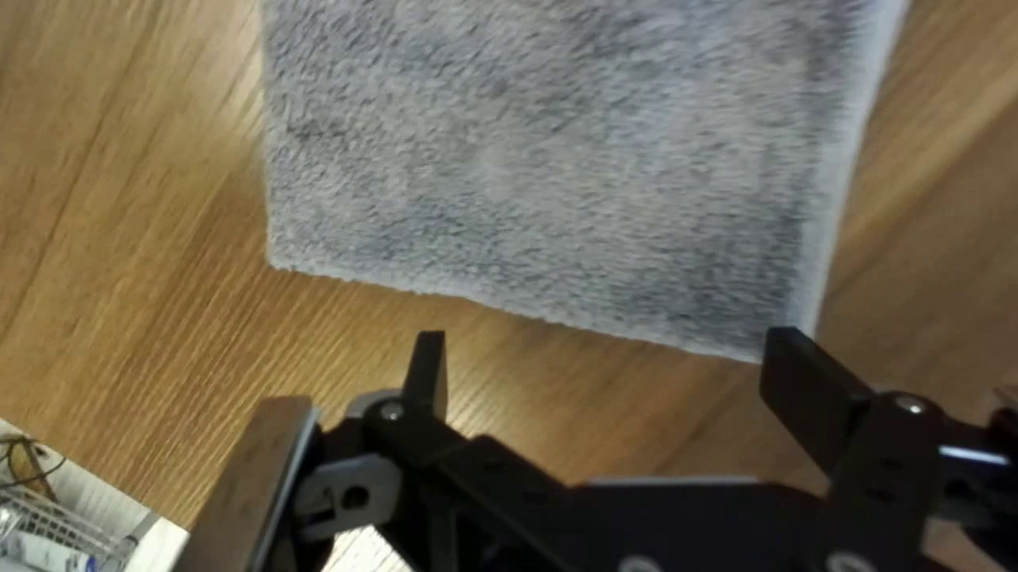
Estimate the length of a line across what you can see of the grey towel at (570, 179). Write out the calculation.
Actual size ≈ 18.9 cm
Endpoints: (268, 179), (848, 179)
Apparent size = 848 - 268 = 580 px
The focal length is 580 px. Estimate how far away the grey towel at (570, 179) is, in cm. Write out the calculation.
Distance from the camera = focal length * actual size / apparent size = 580 * 18.9 / 580 = 18.9 cm
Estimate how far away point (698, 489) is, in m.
0.091
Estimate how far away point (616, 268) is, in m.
0.198
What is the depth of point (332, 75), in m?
0.187
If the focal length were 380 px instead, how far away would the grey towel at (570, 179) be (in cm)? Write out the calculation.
Distance from the camera = focal length * actual size / apparent size = 380 * 18.9 / 580 = 12.4 cm
